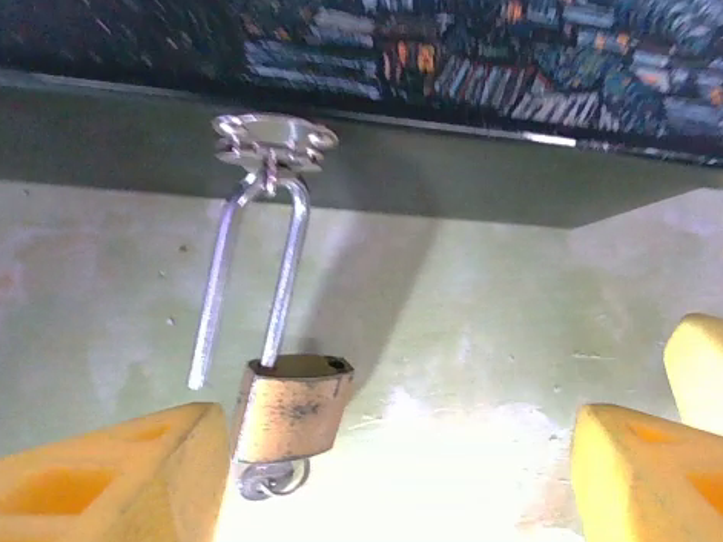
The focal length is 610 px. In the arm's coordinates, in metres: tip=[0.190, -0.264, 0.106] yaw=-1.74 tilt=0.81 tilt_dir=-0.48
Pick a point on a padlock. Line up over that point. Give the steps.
Padlock: at (292, 406)
Going straight down, the gripper lands at: (318, 383)
Gap right in the picture ≈ -0.006 m
Gap up in the picture ≈ -0.005 m
Picture right, in the arm's axes = (cos(yaw), sin(yaw)) = (cos(-1.74), sin(-1.74)) = (-0.168, -0.986)
Picture up, in the arm's axes = (-sin(yaw), cos(yaw)) = (0.986, -0.168)
Move = gap right * picture right + gap up * picture up = -0.006 * (-0.168, -0.986) + (-0.005) * (0.986, -0.168) = (-0.004, 0.007) m
New position = tip + move = (0.190, -0.264) + (-0.004, 0.007) = (0.186, -0.257) m
Distance to move = sqrt((-0.004)^2 + 0.007^2) = 0.008 m
Lined up already (within 0.02 m)? 0.008 < 0.02, so yes
